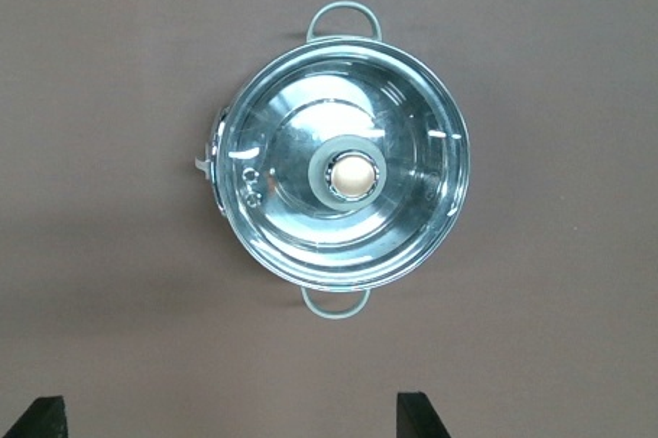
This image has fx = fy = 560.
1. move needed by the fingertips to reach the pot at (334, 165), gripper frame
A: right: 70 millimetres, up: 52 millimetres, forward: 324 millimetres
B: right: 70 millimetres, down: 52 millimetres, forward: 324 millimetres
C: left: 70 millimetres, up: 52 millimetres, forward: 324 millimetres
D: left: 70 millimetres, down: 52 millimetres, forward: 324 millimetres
A
